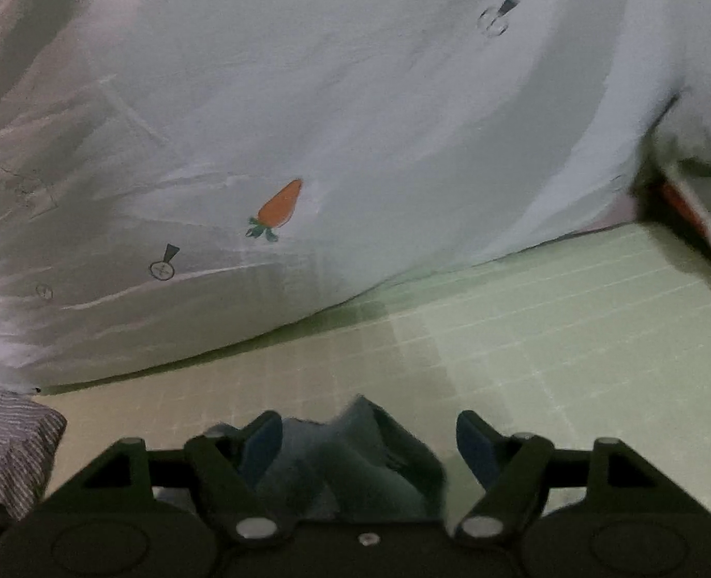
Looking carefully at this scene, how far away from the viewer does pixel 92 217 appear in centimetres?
31.9

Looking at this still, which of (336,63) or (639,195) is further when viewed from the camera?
(639,195)

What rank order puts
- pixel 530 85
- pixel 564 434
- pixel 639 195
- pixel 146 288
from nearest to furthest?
pixel 564 434 < pixel 530 85 < pixel 146 288 < pixel 639 195

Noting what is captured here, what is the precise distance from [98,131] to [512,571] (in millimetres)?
386

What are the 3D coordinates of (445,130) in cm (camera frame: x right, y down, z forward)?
(8.1, -14.7, 32.8)

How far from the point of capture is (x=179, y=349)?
0.431 metres

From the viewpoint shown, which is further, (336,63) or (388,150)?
(388,150)

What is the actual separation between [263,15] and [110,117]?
15.4cm

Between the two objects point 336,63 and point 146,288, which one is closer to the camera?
point 336,63

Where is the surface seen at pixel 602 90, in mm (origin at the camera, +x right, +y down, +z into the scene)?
(273, -232, 328)

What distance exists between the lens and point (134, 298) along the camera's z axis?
39.2cm

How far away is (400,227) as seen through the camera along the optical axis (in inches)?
15.36

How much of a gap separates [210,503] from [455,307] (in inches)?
14.89

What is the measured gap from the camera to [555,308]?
37.2 centimetres

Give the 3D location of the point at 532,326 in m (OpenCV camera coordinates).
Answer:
(0.178, 0.036, 0.359)

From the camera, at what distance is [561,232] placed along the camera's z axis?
0.455 m

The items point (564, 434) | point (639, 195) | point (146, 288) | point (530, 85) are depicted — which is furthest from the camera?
point (639, 195)

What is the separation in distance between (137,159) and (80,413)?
32.8 cm

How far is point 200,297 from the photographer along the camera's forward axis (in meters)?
0.403

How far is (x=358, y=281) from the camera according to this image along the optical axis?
0.426 metres

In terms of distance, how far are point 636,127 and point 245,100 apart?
0.455m

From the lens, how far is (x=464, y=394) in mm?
309

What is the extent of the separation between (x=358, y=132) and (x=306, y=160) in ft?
0.170
